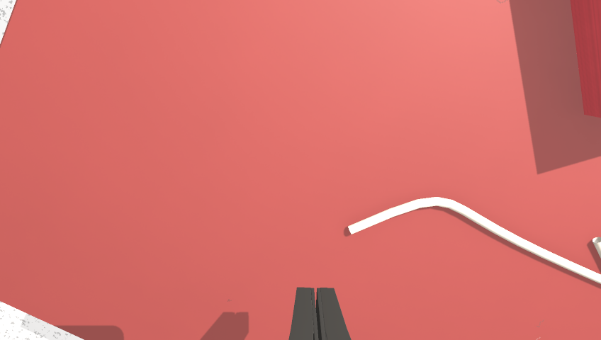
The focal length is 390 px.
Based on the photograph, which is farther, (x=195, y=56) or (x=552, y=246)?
(x=552, y=246)

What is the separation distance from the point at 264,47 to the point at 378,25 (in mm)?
58

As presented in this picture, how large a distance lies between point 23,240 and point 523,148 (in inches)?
11.26

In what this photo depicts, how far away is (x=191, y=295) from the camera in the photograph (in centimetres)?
23.5

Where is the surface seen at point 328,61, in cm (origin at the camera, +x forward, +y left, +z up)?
(19.9, -1.4, 5.5)

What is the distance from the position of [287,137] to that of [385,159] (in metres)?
0.054

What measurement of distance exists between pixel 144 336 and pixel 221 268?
69 mm

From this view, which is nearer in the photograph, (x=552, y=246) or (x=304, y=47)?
(x=304, y=47)

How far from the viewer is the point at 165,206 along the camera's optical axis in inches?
8.66

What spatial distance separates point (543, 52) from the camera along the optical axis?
0.197 metres

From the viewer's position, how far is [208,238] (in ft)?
0.739

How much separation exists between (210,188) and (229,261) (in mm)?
45

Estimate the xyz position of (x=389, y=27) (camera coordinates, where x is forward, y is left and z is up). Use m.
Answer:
(0.194, -0.044, 0.071)

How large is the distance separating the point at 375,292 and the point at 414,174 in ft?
0.250

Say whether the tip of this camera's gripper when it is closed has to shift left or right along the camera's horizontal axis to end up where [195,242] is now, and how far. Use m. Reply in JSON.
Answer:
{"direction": "left", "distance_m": 0.066}

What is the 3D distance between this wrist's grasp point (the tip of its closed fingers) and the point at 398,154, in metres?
0.098

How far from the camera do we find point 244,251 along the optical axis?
228mm

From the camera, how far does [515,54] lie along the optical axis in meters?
0.198

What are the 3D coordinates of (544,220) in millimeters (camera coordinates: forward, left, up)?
(222, -139, -29)

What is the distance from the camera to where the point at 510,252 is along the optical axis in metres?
0.228

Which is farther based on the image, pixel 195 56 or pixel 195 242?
pixel 195 242

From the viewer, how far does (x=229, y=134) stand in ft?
0.685

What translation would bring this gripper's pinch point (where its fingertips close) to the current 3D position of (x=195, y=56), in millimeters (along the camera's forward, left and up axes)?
(47, 59, 109)

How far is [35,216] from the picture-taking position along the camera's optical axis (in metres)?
0.222
